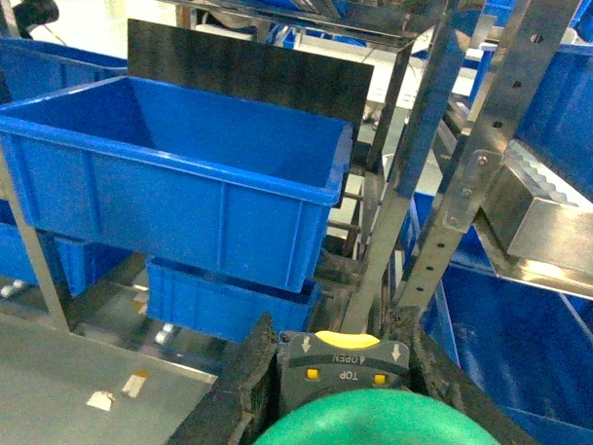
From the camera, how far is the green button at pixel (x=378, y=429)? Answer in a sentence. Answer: The green button at pixel (x=378, y=429) sits about 6.2 cm away.
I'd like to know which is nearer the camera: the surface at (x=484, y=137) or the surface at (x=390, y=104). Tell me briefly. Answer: The surface at (x=484, y=137), it seems.
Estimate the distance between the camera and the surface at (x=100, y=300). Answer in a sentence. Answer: I'd say 105.1 cm.
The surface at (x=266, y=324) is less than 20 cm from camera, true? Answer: Yep
